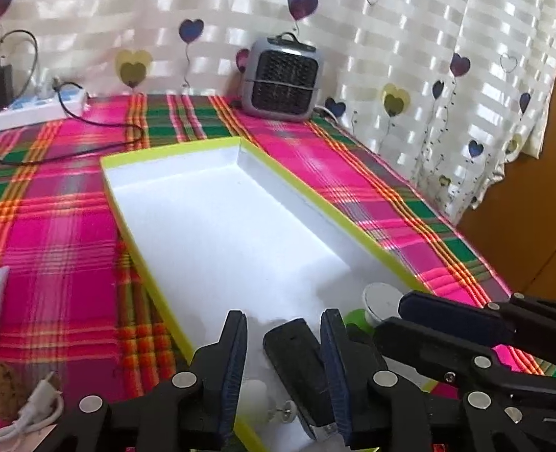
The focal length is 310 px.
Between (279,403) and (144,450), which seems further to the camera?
(279,403)

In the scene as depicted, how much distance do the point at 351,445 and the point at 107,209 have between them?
0.25m

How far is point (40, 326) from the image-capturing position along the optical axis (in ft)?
0.47

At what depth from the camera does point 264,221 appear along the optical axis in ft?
0.89

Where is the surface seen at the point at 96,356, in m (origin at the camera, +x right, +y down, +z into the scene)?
(-0.101, 0.071, 0.143)

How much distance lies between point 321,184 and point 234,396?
291 mm

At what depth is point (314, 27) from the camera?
0.50m

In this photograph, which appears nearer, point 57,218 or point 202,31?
point 57,218

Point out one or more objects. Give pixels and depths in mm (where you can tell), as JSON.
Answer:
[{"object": "power strip", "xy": [17, 114]}, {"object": "white-lidded green pot", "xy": [380, 301], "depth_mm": 177}, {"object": "grey heater", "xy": [283, 78], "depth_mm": 450}, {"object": "white cable", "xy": [22, 423]}]

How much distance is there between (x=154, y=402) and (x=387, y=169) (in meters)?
0.44

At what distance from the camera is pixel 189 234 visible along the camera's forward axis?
0.780 feet

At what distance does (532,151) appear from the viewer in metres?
0.71

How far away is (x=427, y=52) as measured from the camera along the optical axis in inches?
21.32

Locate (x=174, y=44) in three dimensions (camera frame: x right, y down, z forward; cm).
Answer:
(-17.4, -30.7, 44.8)

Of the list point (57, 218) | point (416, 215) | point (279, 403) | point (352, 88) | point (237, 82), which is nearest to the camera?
point (279, 403)

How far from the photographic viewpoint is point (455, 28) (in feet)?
1.62

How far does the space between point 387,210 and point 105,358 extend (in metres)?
0.31

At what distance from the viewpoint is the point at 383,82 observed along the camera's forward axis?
0.60m
